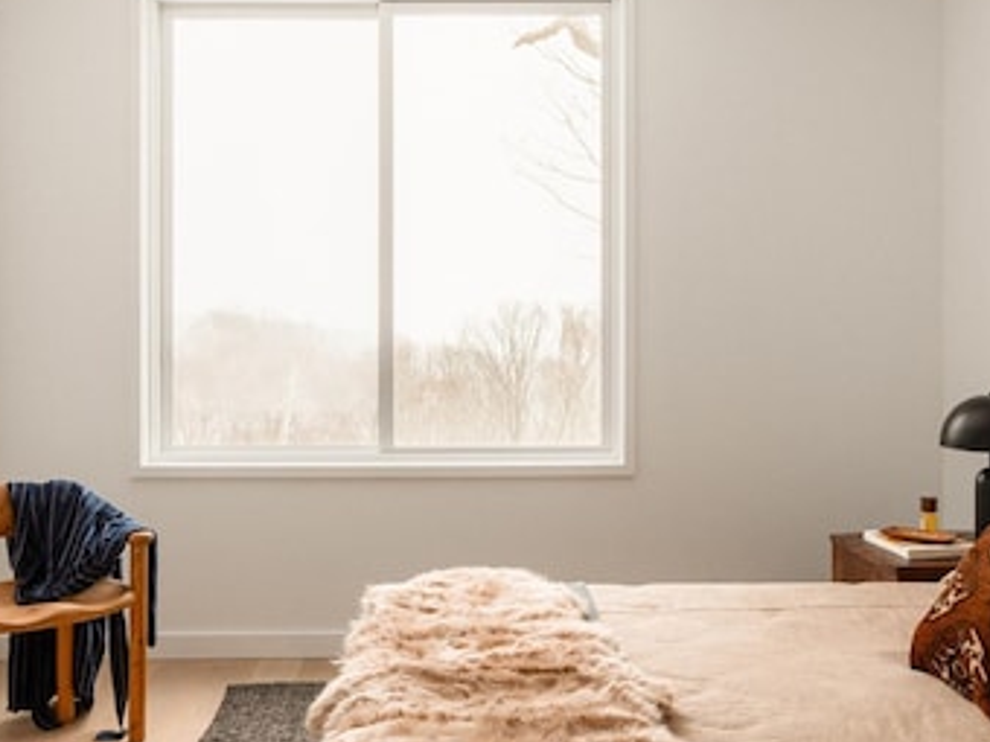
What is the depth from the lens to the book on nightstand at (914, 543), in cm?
354.1
